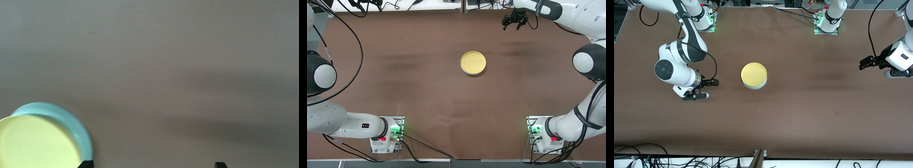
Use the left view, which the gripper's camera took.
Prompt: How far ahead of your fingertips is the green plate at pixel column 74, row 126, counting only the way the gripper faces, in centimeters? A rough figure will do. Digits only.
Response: 20

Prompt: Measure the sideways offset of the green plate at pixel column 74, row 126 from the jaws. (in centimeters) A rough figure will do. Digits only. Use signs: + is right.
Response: -16

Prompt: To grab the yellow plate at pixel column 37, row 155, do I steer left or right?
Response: left

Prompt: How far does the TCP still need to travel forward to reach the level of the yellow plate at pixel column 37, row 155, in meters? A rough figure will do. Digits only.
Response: 0.22

